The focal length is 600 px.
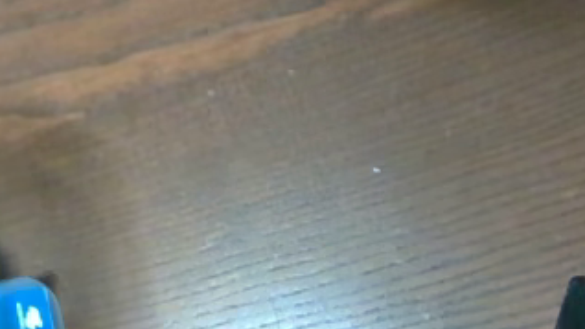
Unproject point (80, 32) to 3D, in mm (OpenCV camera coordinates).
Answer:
(-101, -63, 273)

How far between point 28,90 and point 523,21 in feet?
0.741

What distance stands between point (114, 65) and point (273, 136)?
0.082 meters

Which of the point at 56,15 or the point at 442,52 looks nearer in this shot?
the point at 442,52

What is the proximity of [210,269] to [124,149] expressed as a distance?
0.068 metres

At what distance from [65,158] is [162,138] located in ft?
0.164

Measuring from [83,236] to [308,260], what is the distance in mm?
106

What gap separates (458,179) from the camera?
253 millimetres

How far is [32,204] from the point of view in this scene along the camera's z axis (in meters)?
0.283

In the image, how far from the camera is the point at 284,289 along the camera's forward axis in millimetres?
268

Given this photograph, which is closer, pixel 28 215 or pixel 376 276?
pixel 376 276

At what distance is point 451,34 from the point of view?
249 millimetres

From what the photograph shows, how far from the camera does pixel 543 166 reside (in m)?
0.248

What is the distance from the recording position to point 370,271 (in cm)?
26.1

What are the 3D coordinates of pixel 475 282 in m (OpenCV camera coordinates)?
(0.075, 0.048, 0.255)

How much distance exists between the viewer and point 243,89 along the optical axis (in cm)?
26.4

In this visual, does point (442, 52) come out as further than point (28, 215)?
No

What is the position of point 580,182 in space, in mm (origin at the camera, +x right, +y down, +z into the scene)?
(115, 7, 246)

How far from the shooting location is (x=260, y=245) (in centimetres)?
26.8

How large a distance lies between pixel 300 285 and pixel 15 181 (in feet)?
0.476

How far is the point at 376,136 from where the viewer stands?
0.257 meters
